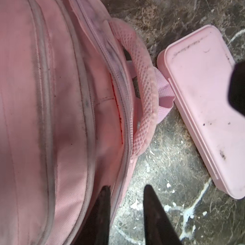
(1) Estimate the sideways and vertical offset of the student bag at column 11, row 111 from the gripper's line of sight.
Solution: Left by 8.5 cm and up by 2.6 cm.
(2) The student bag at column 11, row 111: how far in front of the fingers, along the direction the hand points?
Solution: Approximately 4.6 cm.
